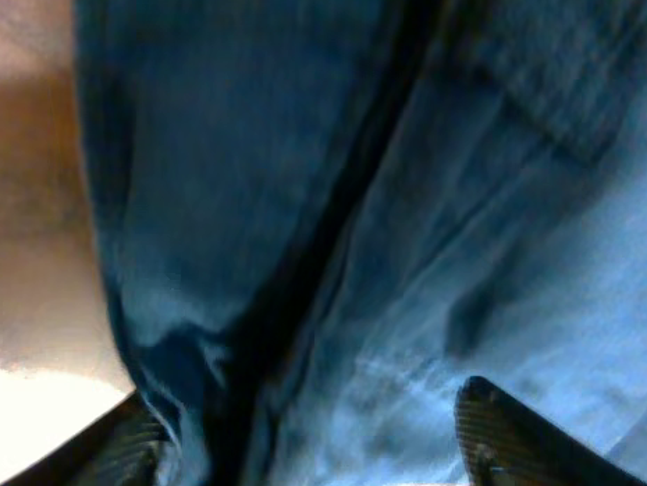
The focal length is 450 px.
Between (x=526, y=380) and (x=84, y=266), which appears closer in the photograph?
(x=84, y=266)

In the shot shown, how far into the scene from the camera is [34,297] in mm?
76

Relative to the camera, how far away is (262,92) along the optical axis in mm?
69

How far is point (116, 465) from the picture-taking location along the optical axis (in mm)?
72

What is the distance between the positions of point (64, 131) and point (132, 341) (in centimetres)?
3.9

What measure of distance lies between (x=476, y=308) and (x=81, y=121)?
90mm

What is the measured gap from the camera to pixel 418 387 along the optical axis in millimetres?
114

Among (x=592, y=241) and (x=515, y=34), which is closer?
(x=515, y=34)

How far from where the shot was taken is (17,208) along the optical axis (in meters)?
0.07

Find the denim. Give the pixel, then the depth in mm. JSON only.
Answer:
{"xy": [315, 269], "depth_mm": 87}

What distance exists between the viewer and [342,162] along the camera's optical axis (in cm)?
7.8

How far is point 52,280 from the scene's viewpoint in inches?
2.98

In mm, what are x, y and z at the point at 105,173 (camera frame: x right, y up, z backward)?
(-34, 11, -68)

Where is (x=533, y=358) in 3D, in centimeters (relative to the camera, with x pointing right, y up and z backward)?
(5.8, -3.2, -12.6)

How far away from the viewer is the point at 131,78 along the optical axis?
0.06m

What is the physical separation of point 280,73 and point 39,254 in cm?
4.9

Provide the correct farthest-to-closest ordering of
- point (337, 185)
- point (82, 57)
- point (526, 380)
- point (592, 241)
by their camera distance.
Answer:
point (526, 380), point (592, 241), point (337, 185), point (82, 57)

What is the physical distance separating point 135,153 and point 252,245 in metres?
0.02
